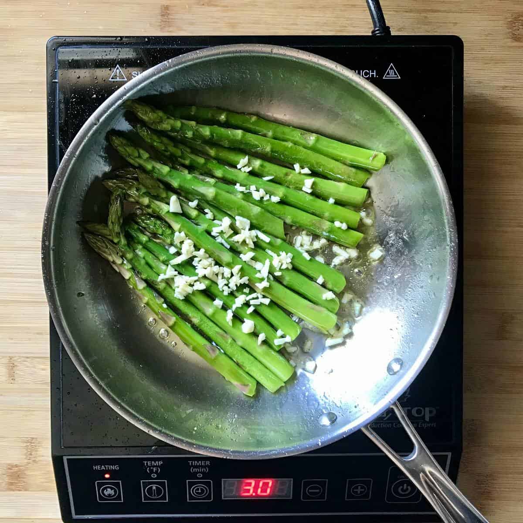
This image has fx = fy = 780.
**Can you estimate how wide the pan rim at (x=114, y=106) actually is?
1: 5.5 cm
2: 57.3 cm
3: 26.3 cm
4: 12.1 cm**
3

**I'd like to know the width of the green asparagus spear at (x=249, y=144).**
1.2 cm

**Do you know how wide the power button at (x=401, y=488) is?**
2.2 cm

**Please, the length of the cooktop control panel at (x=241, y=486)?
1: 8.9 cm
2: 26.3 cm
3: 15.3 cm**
2

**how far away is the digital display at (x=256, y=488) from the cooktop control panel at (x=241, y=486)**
1.1 cm

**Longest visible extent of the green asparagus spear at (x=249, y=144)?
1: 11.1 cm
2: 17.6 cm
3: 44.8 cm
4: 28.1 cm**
2

